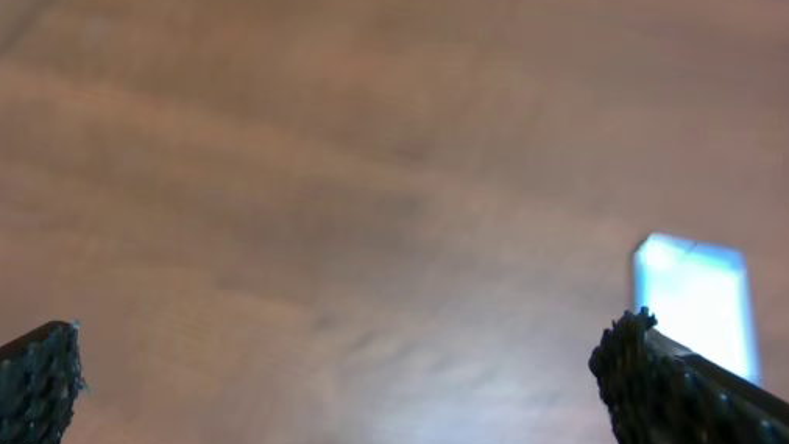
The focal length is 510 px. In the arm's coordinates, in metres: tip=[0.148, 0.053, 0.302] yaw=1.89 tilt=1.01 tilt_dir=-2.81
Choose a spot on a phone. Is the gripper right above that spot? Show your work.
Phone: pixel (691, 278)
Spot straight below the gripper: below the picture
Gap right in the picture ≈ 0.292 m
Gap up in the picture ≈ 0.122 m
Picture right, in the arm's axes = (cos(yaw), sin(yaw)) = (cos(1.89), sin(1.89)) = (-0.314, 0.949)
Picture up, in the arm's axes = (-sin(yaw), cos(yaw)) = (-0.949, -0.314)
Move = gap right * picture right + gap up * picture up = 0.292 * (-0.314, 0.949) + 0.122 * (-0.949, -0.314) = (-0.207, 0.239) m
Goal = tip + move = (0.148, 0.053) + (-0.207, 0.239) = (-0.059, 0.292) m
Length of the move = sqrt((-0.207)^2 + 0.239^2) = 0.316 m
Lined up (within 0.02 m)? 0.316 >= 0.02, so no
